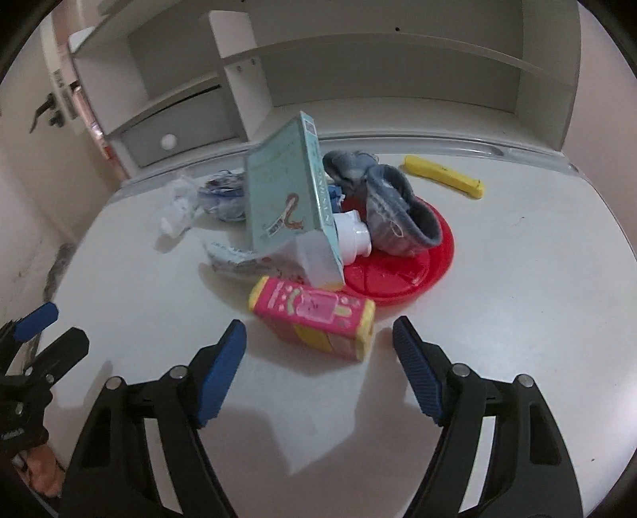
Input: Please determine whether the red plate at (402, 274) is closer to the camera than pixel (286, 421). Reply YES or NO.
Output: NO.
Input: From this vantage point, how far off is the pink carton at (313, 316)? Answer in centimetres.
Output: 9.3 centimetres.
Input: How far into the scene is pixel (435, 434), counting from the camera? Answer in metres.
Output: 0.089 metres.
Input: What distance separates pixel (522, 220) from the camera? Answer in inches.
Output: 6.1 inches.
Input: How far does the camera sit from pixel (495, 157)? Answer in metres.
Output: 0.210 metres.
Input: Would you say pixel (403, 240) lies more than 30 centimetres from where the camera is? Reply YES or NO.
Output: NO.
